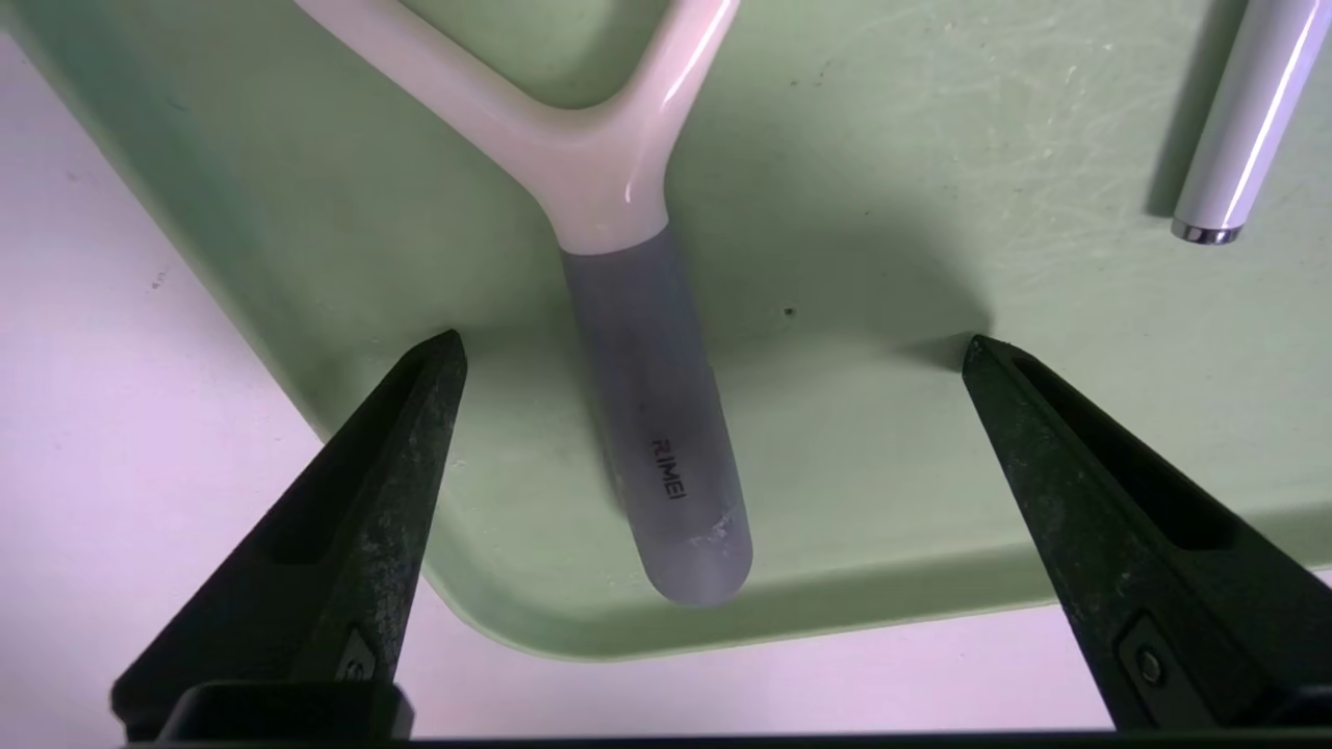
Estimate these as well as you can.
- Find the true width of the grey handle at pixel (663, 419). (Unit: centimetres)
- 2.0 centimetres
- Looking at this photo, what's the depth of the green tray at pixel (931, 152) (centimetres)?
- 10.3 centimetres
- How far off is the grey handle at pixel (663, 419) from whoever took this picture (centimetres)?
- 11.0 centimetres
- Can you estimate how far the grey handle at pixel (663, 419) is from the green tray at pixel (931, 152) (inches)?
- 2.3 inches
